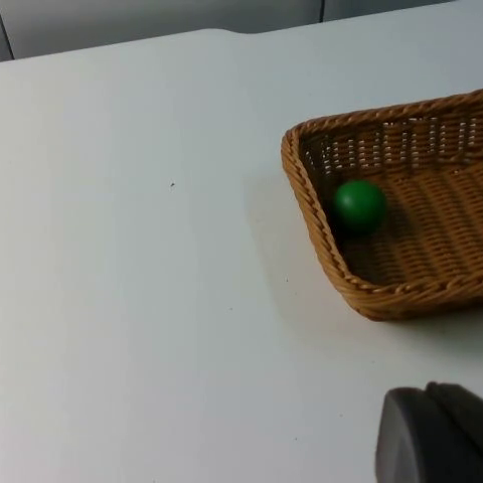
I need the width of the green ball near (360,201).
3.9cm.
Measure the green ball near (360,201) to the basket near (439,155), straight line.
11.5cm.
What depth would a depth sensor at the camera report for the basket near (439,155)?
55.0cm.
